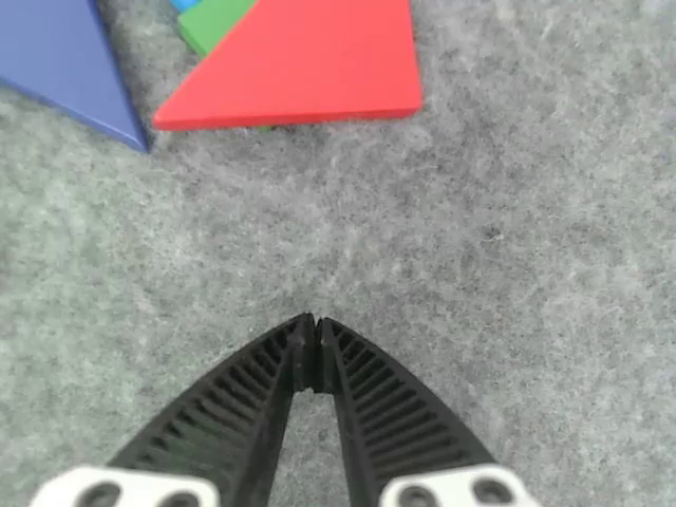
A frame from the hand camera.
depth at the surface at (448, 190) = 0.144 m.
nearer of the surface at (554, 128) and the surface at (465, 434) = The surface at (465, 434).
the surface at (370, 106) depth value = 0.125 m.
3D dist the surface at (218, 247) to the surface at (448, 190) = 0.069 m.
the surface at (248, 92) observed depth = 0.118 m.
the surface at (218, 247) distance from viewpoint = 0.130 m.
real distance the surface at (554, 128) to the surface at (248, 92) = 0.096 m.
